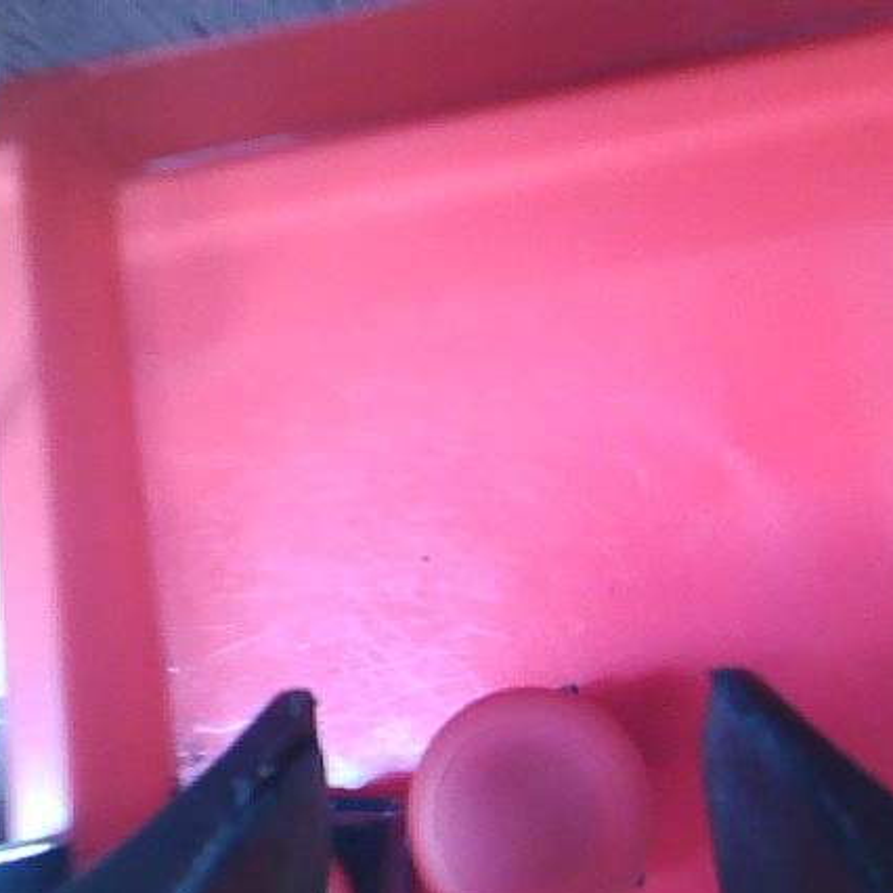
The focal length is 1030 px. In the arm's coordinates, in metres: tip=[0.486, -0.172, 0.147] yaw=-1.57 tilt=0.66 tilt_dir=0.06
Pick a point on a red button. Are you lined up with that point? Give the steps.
Red button: at (533, 808)
Going straight down, the gripper lands at: (546, 772)
Offset right in the picture ≈ -0.002 m
Offset up in the picture ≈ -0.005 m
Picture right, in the arm's axes = (cos(yaw), sin(yaw)) = (cos(-1.57), sin(-1.57)) = (0.001, -1.000)
Picture up, in the arm's axes = (-sin(yaw), cos(yaw)) = (1.000, 0.001)
Move = offset right · picture right + offset up · picture up = -0.002 · (0.001, -1.000) + (-0.005) · (1.000, 0.001) = (-0.005, 0.002) m
Goal = tip + move = (0.486, -0.172) + (-0.005, 0.002) = (0.481, -0.170) m
Distance to move = √((-0.005)² + 0.002²) = 0.005 m
Lined up (within 0.02 m)? 0.005 < 0.02, so yes
